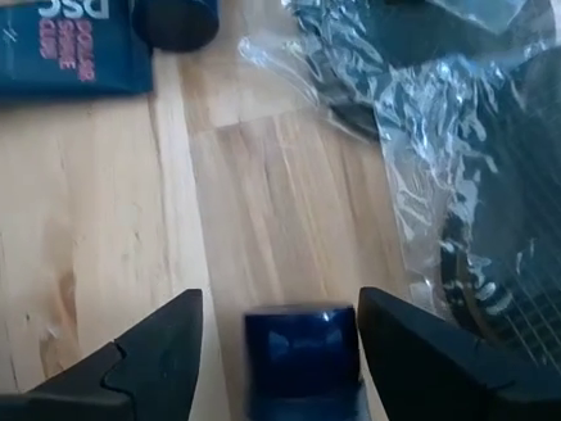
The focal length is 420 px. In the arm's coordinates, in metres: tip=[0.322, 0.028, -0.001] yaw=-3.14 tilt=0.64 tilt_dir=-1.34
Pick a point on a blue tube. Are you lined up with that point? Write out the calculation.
Blue tube: pixel (303, 372)
Spot straight below the gripper: (289, 301)
Gap right in the image: about 0.004 m
Gap up in the image: about -0.017 m
Image right, in the arm's axes = (cos(yaw), sin(yaw)) = (cos(-3.14), sin(-3.14)) = (-1.000, -0.002)
Image up, in the arm's axes = (-sin(yaw), cos(yaw)) = (0.002, -1.000)
Move = gap right * image right + gap up * image up = 0.004 * (-1.000, -0.002) + (-0.017) * (0.002, -1.000) = (-0.004, 0.017) m
Target = tip + move = (0.322, 0.028) + (-0.004, 0.017) = (0.318, 0.045) m
Distance to move = sqrt((-0.004)^2 + 0.017^2) = 0.017 m
Lined up (within 0.02 m)? 0.017 < 0.02, so yes
